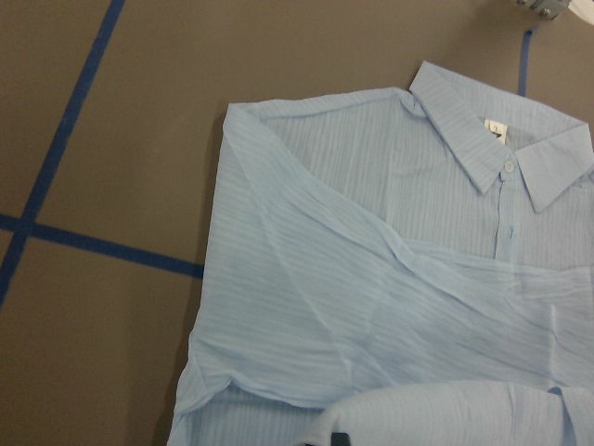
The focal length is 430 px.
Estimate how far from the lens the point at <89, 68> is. roughly 33.2 centimetres
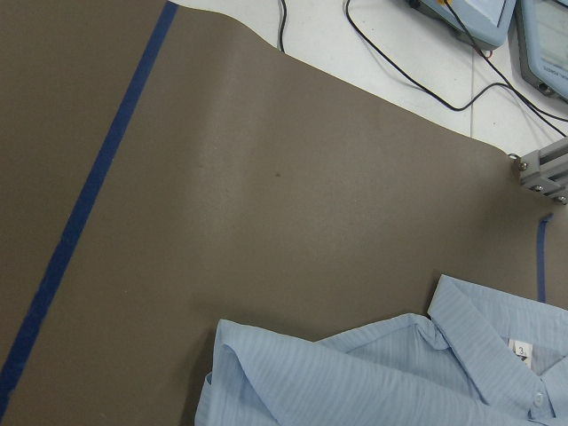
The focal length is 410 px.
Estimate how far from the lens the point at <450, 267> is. roughly 35.8 centimetres
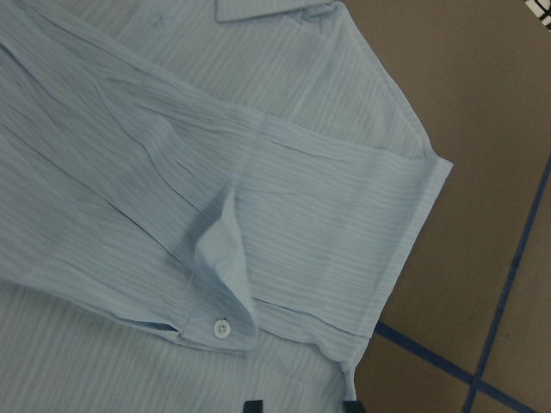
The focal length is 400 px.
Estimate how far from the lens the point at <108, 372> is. roughly 24.4 centimetres
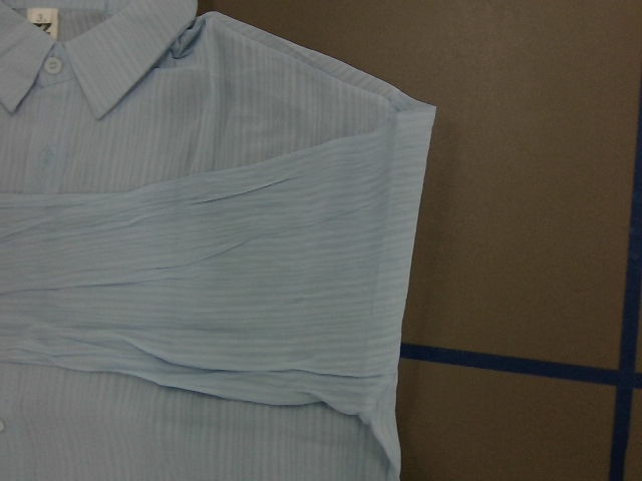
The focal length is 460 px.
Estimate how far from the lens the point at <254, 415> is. roughly 29.8 centimetres
